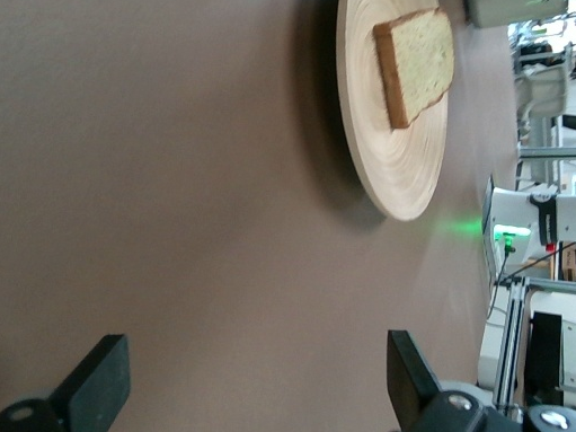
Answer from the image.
left shift needed to align gripper with the plate at (402, 165)? Write 1 for yes and 0 for no. 0
Tell me the distance from the camera to the plate at (402, 165). [centimetres] No need to be exact. Tell me briefly. About 50 cm.
How far above or below the gripper's pointing line is the plate at (402, 165) in the wrist camera image? [centimetres] No need to be exact. Answer in a sentence. You need 4 cm up.
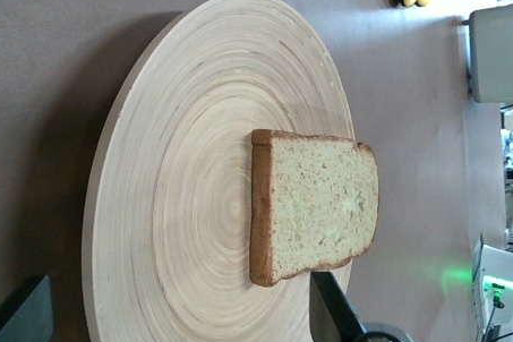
left shift needed to align gripper with the bread? Write 1 for yes and 0 for no. 0
Tell me the distance from the camera to the bread. [centimetres] No need to be exact. Tell me briefly. About 35 cm.
